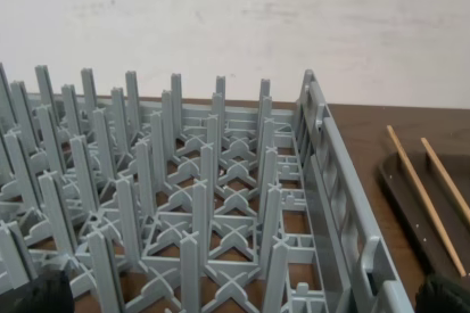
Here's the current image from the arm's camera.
> Compute the lateral displacement of the grey dish rack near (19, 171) from the center of the fingertips. No need to be exact. Use a full sentence.
The left/right gap between the gripper fingers and the grey dish rack measures 19 centimeters left.
> Along the line the hand is pointing, how far ahead of the fingertips does the grey dish rack lie? No need to be exact. Use a full sentence.
To be level with the grey dish rack, the gripper must still advance 21 centimeters.
